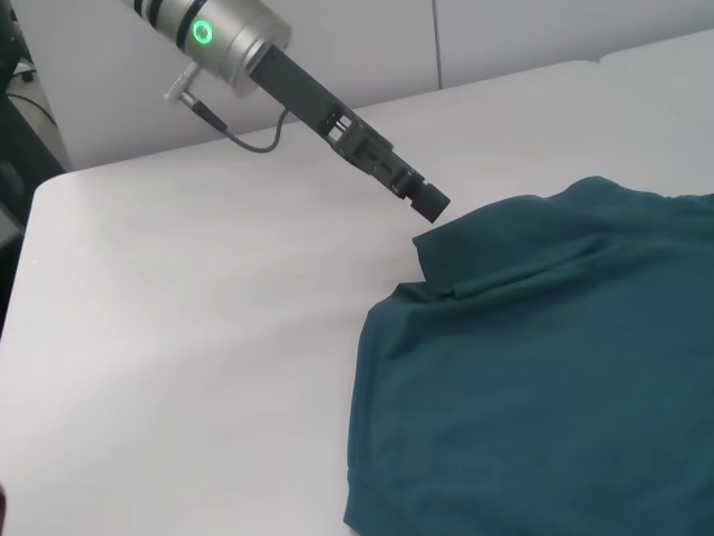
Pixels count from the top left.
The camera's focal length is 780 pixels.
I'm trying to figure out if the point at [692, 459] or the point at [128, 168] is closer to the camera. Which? the point at [692, 459]
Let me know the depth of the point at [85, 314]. 59.0 cm
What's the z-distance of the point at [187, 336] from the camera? 54.4 cm
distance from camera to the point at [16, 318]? 60.3 cm
